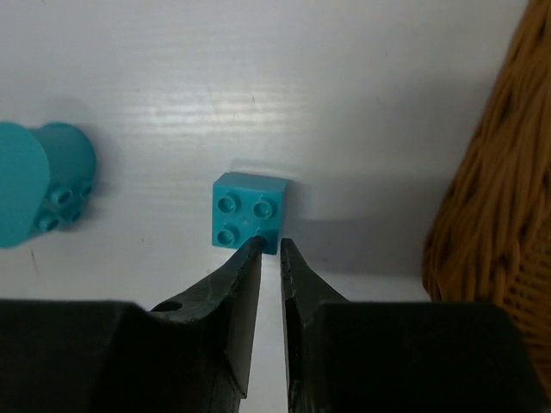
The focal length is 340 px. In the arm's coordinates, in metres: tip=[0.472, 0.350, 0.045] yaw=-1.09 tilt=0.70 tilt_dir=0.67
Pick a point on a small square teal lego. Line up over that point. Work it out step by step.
Small square teal lego: at (248, 216)
Where the gripper would land: (273, 241)
Offset right in the picture ≈ -0.011 m
Offset up in the picture ≈ 0.011 m
Picture right, in the arm's axes = (cos(yaw), sin(yaw)) = (cos(-1.09), sin(-1.09)) = (0.462, -0.887)
Picture up, in the arm's axes = (-sin(yaw), cos(yaw)) = (0.887, 0.462)
Move = offset right × picture right + offset up × picture up = -0.011 × (0.462, -0.887) + 0.011 × (0.887, 0.462) = (0.005, 0.015) m
New position = tip + move = (0.472, 0.350) + (0.005, 0.015) = (0.477, 0.365) m
Length of the move = √(0.005² + 0.015²) = 0.016 m
Lined up before moving (within 0.02 m)? 0.016 < 0.02, so yes
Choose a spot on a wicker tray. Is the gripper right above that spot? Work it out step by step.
Wicker tray: at (491, 198)
Where the gripper would land: (273, 241)
Offset right in the picture ≈ 0.077 m
Offset up in the picture ≈ 0.027 m
Picture right, in the arm's axes = (cos(yaw), sin(yaw)) = (cos(-1.09), sin(-1.09)) = (0.462, -0.887)
Picture up, in the arm's axes = (-sin(yaw), cos(yaw)) = (0.887, 0.462)
Move = offset right × picture right + offset up × picture up = 0.077 × (0.462, -0.887) + 0.027 × (0.887, 0.462) = (0.060, -0.056) m
New position = tip + move = (0.472, 0.350) + (0.060, -0.056) = (0.532, 0.294) m
Length of the move = √(0.060² + (-0.056)²) = 0.082 m
Lined up (within 0.02 m)? 0.082 ≥ 0.02, so no
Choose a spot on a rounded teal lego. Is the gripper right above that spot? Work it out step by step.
Rounded teal lego: at (43, 190)
Where the gripper would land: (273, 241)
Offset right in the picture ≈ -0.098 m
Offset up in the picture ≈ 0.024 m
Picture right, in the arm's axes = (cos(yaw), sin(yaw)) = (cos(-1.09), sin(-1.09)) = (0.462, -0.887)
Picture up, in the arm's axes = (-sin(yaw), cos(yaw)) = (0.887, 0.462)
Move = offset right × picture right + offset up × picture up = -0.098 × (0.462, -0.887) + 0.024 × (0.887, 0.462) = (-0.024, 0.098) m
New position = tip + move = (0.472, 0.350) + (-0.024, 0.098) = (0.448, 0.448) m
Length of the move = √((-0.024)² + 0.098²) = 0.101 m
Lined up (within 0.02 m)? 0.101 ≥ 0.02, so no
